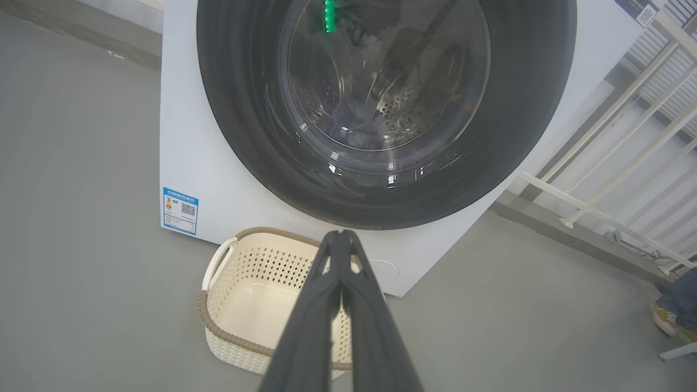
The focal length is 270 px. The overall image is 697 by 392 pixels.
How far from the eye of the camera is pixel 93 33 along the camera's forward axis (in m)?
0.889

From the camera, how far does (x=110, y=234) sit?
0.499m

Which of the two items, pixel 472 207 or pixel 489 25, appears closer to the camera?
pixel 489 25

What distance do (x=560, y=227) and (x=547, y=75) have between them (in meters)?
1.487

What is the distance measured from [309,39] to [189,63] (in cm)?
17.4

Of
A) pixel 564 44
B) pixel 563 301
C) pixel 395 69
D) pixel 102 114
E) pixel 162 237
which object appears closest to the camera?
pixel 564 44

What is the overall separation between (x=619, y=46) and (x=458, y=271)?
709mm

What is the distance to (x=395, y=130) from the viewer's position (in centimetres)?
43.8

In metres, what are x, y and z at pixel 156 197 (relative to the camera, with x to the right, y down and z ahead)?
(-0.448, 0.021, 0.609)

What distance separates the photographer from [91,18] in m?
0.920

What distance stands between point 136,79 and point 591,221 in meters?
2.323

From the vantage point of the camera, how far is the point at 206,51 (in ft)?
1.071

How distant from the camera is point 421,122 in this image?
42.8 centimetres

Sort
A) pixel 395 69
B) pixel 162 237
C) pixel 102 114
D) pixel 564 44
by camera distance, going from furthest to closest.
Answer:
pixel 102 114
pixel 162 237
pixel 395 69
pixel 564 44

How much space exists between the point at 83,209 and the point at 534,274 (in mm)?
1442

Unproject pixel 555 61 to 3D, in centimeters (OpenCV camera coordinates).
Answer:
(24.9, -15.3, 31.0)

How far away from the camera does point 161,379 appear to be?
366mm

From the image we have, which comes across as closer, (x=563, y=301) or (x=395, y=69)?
(x=395, y=69)

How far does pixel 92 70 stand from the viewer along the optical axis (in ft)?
2.740

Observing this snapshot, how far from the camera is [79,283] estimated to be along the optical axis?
41.2 centimetres

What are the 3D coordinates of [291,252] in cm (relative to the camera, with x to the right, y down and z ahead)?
(-11.5, 13.0, 53.7)

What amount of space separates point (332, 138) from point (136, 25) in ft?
3.687
